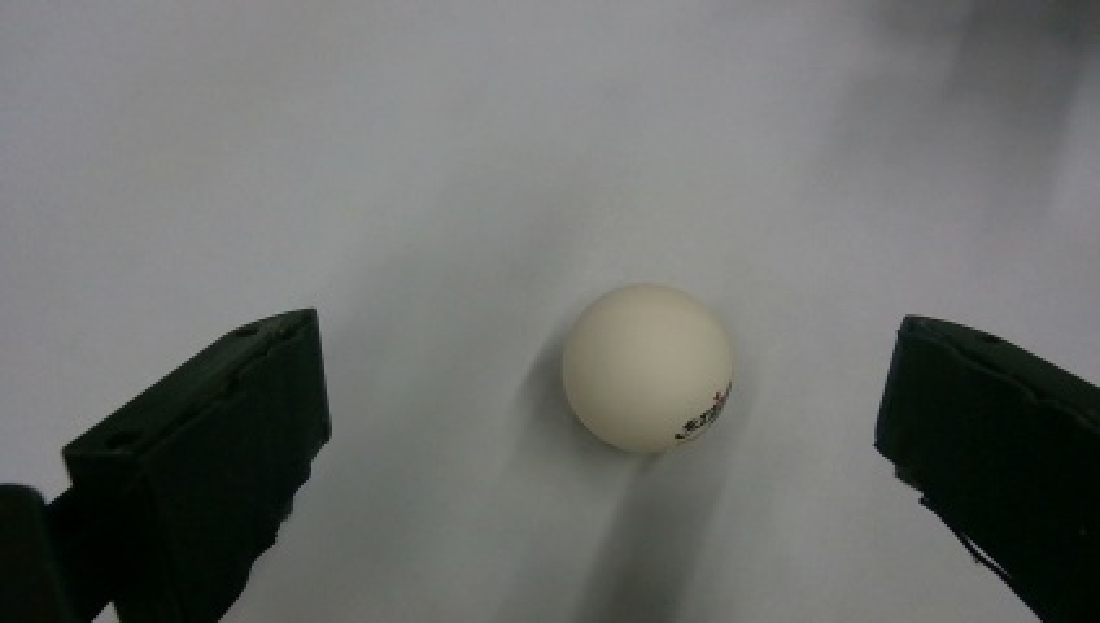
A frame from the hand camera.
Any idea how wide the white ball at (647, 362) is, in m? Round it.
0.04m
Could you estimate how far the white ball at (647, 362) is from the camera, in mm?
119mm
